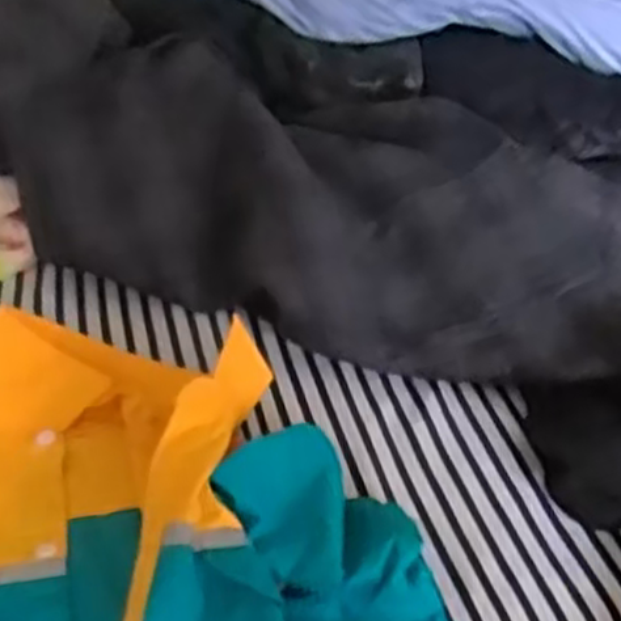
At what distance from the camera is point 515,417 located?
0.827 meters

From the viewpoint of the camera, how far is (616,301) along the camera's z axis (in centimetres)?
87.2

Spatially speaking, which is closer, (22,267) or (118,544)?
(118,544)

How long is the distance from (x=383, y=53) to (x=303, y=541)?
0.656 m

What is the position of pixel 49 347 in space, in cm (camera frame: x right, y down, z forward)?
(-21.9, 3.2, 84.5)

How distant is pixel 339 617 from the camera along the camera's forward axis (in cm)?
64.4

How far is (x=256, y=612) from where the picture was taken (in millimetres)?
614

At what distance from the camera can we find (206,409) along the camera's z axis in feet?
2.378

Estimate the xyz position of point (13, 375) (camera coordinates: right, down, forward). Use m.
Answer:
(-0.244, 0.054, 0.830)

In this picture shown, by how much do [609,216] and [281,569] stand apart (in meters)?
0.518

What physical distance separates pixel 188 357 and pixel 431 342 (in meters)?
0.216

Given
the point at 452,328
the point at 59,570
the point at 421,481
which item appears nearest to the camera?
the point at 59,570

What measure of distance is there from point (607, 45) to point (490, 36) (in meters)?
0.130

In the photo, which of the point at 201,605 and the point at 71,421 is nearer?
the point at 201,605

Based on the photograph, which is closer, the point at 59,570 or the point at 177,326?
the point at 59,570

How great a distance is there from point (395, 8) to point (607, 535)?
2.082 feet

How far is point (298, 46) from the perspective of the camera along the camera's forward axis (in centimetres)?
114.0

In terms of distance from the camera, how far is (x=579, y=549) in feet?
2.361

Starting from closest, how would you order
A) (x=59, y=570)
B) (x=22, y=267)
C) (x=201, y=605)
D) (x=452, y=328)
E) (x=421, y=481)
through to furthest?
(x=201, y=605), (x=59, y=570), (x=421, y=481), (x=452, y=328), (x=22, y=267)

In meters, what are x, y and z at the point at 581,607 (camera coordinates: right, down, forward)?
(0.191, 0.209, 0.677)

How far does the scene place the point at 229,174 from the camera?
950mm

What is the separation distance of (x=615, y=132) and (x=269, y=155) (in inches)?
13.95

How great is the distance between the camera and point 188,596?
626mm
